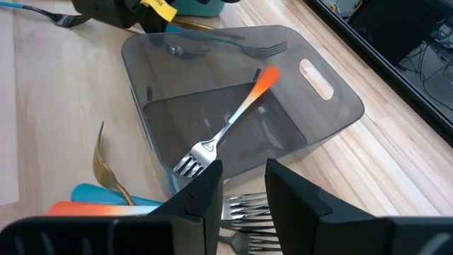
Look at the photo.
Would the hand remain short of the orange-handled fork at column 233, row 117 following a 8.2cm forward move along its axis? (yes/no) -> Yes.
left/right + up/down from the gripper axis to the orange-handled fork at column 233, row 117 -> 0.1cm left, 2.3cm down.
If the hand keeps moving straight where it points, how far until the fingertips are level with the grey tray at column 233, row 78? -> 22.0cm.
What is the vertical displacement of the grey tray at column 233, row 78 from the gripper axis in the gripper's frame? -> 0.9cm up.
